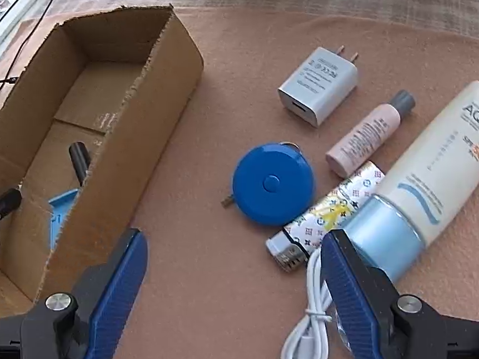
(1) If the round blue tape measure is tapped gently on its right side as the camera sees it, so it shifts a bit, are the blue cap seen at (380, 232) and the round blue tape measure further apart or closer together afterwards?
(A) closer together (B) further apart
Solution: B
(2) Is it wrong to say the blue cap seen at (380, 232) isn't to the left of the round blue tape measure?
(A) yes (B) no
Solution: B
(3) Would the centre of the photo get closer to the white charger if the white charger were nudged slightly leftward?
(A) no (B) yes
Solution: B
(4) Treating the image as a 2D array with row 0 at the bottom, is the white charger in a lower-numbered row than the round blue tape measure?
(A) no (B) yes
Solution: A
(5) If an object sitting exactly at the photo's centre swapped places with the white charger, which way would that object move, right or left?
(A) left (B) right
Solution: B
